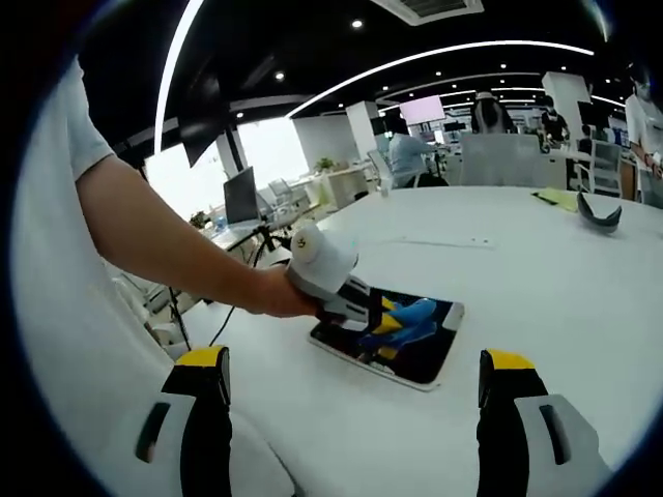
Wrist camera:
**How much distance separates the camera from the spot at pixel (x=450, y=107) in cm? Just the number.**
507.3

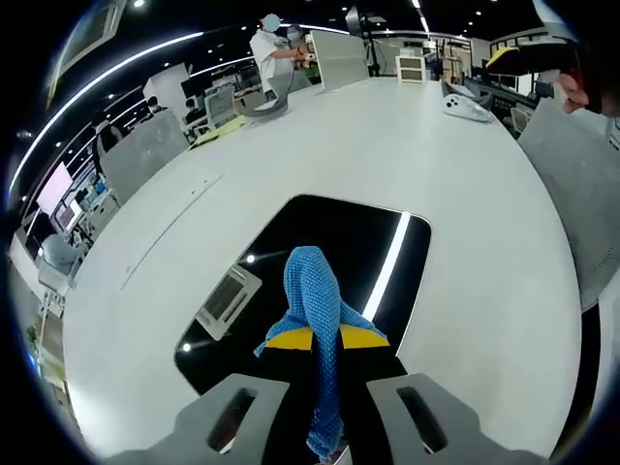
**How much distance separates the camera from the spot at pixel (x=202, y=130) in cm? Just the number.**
209.7

